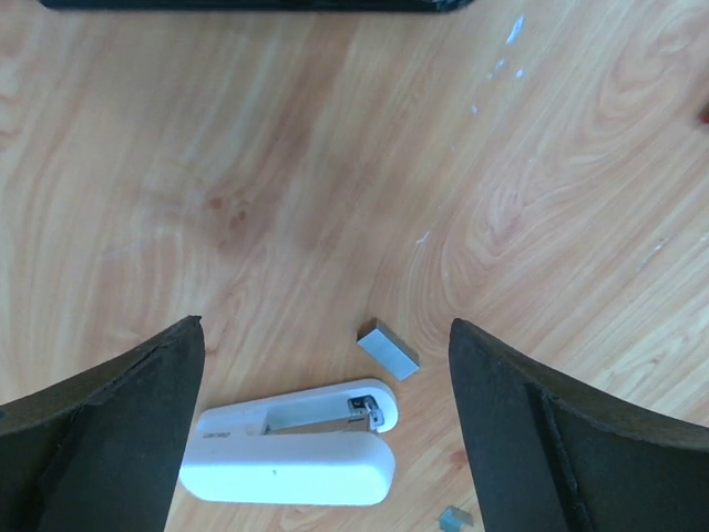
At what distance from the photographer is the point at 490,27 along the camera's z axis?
0.523 ft

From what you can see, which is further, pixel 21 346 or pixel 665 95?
pixel 21 346

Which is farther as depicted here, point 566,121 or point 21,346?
point 21,346

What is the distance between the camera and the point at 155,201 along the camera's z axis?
19.6cm

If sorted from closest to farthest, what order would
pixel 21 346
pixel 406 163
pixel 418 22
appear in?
pixel 418 22, pixel 406 163, pixel 21 346

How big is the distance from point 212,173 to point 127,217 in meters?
0.04

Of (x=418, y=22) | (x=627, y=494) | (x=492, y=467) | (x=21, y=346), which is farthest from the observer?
(x=21, y=346)

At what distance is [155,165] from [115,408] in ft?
0.43

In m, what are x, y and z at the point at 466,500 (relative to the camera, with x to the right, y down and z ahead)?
(0.062, 0.130, 0.266)

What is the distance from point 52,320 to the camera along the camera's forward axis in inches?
9.03

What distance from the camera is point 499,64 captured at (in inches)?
6.47

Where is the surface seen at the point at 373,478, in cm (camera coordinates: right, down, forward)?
(0.7, 8.4, 18.9)

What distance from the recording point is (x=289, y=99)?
174mm

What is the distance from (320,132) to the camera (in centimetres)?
17.9

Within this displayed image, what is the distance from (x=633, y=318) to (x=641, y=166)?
0.217ft

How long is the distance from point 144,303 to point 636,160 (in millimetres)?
212

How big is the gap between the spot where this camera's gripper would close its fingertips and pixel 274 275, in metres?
0.07

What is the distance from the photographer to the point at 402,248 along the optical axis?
19.8 cm

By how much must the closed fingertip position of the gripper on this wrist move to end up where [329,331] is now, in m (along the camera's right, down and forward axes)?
(-0.002, 0.012, 0.071)

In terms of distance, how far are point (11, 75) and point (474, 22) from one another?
0.564ft

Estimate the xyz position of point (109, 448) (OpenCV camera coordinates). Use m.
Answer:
(-0.043, 0.032, 0.081)

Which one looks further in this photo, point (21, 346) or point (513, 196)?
point (21, 346)

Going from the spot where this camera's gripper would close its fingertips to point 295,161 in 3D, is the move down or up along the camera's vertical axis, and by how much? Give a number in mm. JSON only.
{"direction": "up", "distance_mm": 59}

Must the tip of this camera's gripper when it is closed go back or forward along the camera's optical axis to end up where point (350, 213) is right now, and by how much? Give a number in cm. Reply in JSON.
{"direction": "forward", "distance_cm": 4.4}

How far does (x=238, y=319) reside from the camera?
22.1cm

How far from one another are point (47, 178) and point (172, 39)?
0.08 metres

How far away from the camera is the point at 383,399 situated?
0.737 feet
